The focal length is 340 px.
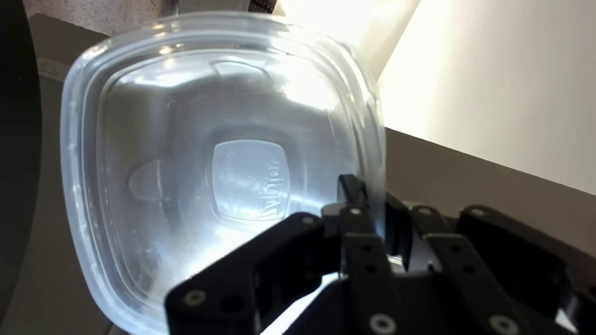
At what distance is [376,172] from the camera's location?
0.16 metres

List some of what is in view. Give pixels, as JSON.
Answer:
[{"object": "small clear squarish container", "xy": [251, 179]}]

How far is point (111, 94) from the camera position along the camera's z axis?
0.19 m

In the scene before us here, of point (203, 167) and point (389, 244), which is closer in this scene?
point (389, 244)

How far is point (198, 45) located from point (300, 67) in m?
0.05

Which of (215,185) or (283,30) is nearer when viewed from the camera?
(283,30)

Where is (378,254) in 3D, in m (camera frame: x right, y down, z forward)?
(0.022, 0.024, 0.095)

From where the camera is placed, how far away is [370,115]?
0.16m

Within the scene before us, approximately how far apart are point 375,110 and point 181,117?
119 mm

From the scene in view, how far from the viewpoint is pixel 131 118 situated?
199 mm

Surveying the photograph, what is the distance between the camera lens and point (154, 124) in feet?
0.68

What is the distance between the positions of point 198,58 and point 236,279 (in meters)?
0.13

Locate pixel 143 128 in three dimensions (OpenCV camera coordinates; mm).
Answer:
(-94, -24, 205)

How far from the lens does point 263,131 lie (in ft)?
0.69

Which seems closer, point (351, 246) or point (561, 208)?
point (351, 246)

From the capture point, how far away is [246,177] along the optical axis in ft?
0.72

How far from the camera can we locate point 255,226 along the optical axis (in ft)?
0.73
